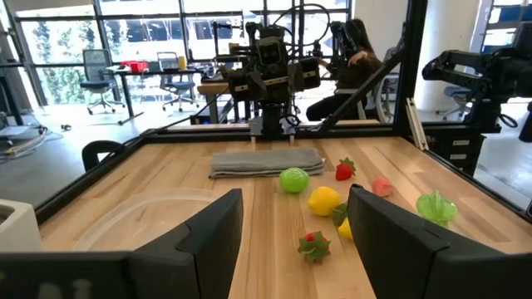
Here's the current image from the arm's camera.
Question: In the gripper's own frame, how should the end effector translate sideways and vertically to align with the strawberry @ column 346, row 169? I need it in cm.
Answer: The in-plane displacement from the gripper axis to the strawberry @ column 346, row 169 amounts to 13.6 cm to the right and 15.0 cm down.

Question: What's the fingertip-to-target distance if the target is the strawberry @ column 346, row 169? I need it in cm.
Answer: The fingertips are 42.8 cm from the strawberry @ column 346, row 169.

